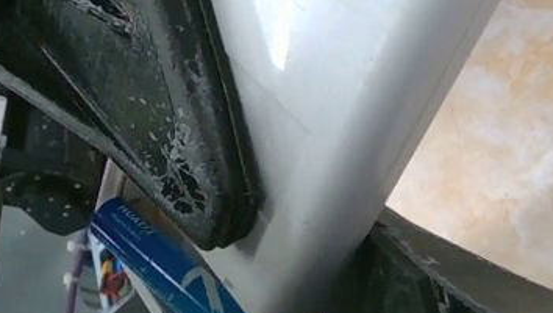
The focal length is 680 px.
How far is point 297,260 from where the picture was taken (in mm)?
105

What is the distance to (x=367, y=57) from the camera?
0.279 ft

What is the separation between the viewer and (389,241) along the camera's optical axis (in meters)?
0.106

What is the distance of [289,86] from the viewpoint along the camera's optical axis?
0.096 m

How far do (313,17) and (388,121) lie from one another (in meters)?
0.016

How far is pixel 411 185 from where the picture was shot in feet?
1.266

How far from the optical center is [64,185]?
1.322ft

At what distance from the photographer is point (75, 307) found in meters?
0.541

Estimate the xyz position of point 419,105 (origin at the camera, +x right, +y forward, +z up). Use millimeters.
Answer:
(18, 89, 7)

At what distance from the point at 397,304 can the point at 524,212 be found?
263 mm

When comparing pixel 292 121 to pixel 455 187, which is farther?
pixel 455 187

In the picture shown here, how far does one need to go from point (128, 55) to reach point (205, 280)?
0.047m

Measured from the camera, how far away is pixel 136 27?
0.105m

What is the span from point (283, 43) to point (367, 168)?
0.020m

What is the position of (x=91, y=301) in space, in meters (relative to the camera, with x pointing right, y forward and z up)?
(-0.147, 0.532, -0.114)

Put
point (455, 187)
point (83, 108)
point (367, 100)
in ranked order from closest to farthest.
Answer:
point (367, 100) < point (83, 108) < point (455, 187)

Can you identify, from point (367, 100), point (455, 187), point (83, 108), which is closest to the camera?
point (367, 100)

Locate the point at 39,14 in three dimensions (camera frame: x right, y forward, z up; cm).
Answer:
(-4.7, 12.8, 2.8)

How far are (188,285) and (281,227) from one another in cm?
3.6

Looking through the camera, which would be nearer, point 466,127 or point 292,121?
point 292,121

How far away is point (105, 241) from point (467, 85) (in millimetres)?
285

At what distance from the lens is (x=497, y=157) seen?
1.177 feet

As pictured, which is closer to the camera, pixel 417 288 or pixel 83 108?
pixel 417 288
